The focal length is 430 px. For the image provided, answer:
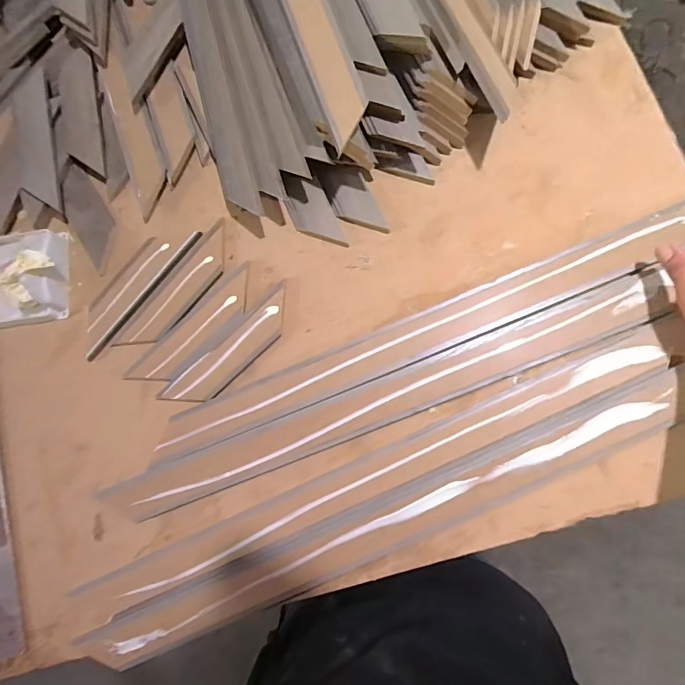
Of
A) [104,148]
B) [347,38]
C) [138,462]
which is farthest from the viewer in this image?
[104,148]

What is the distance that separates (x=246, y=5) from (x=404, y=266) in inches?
13.12

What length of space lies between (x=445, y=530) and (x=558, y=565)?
98.1cm

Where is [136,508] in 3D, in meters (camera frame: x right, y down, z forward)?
(-0.217, 0.175, 0.458)

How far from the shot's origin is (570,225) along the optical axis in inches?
17.48

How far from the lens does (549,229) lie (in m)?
0.447

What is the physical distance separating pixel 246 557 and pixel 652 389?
1.382 ft

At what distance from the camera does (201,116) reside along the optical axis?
506 millimetres

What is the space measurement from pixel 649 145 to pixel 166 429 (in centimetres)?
58.6

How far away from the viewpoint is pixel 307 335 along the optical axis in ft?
1.554

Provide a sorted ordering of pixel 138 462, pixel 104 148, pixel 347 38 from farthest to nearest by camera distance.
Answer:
pixel 104 148, pixel 138 462, pixel 347 38

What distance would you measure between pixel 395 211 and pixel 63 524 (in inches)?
19.43

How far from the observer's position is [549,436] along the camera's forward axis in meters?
0.414

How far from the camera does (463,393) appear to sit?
0.436 meters

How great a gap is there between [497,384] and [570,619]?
3.484 feet

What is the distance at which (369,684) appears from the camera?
306 millimetres

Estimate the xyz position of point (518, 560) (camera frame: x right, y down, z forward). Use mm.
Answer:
(480, 596, 1186)

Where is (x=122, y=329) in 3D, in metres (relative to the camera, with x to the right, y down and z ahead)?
(-0.252, -0.015, 0.498)

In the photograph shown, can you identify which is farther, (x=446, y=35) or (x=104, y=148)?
(x=104, y=148)

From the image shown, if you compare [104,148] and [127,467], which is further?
[104,148]

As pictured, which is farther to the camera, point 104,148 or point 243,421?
point 104,148

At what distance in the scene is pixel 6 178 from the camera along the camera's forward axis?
1.761 ft

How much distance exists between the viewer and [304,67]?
42.0 centimetres
